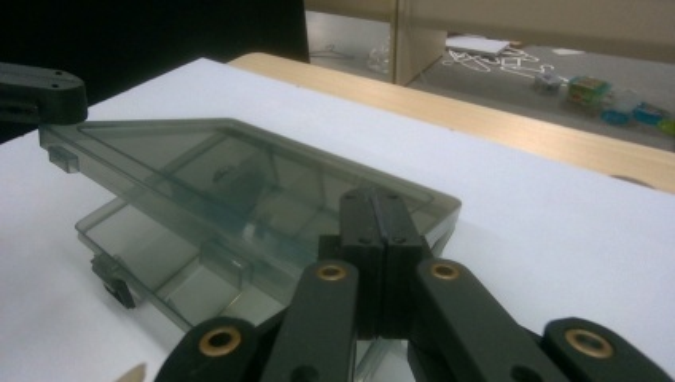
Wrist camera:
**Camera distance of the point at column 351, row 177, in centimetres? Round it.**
23

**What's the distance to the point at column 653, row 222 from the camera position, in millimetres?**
238

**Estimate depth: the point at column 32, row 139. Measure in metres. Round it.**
0.36

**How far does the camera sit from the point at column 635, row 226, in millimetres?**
236

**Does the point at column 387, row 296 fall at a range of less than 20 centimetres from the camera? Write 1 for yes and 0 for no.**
1

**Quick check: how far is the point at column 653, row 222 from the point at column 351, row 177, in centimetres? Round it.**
21

